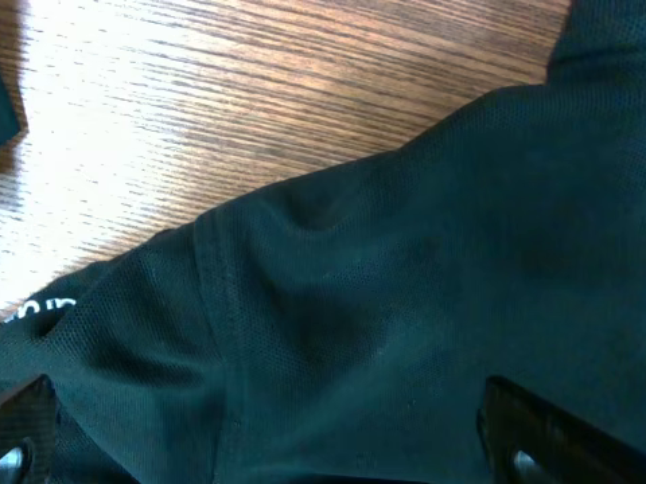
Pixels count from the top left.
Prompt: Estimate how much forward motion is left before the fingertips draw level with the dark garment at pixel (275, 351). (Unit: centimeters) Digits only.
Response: 2.8

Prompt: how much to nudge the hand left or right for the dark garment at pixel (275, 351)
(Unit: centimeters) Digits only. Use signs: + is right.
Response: 0.2

